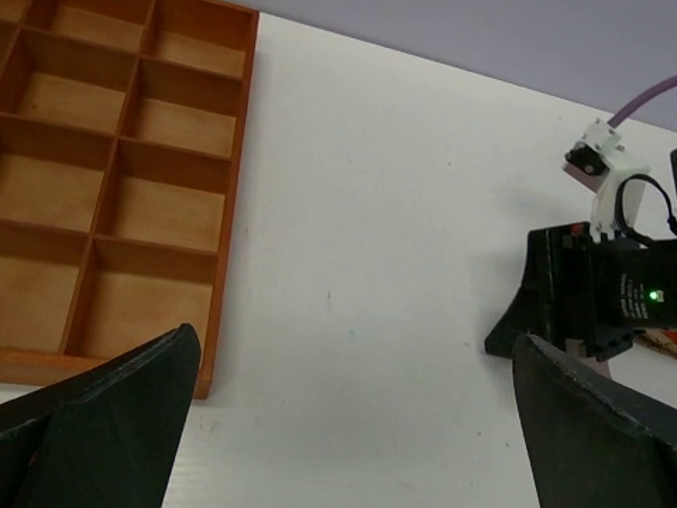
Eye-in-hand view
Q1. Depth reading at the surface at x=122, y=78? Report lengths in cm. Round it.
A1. Roughly 48 centimeters.

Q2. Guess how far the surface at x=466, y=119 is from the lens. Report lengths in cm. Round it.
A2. Maybe 60 centimeters.

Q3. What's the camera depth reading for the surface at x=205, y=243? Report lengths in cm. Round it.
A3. I'd estimate 44 centimeters.

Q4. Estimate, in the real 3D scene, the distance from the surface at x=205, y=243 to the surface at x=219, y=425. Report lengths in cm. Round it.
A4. Looks like 14 centimeters.

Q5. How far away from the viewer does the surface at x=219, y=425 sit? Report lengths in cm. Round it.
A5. Estimated at 38 centimeters.

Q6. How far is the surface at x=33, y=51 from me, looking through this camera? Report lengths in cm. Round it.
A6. About 45 centimeters from the camera.

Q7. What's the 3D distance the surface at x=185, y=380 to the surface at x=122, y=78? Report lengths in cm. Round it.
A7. ~40 centimeters

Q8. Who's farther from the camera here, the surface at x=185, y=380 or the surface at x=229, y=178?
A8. It's the surface at x=229, y=178.

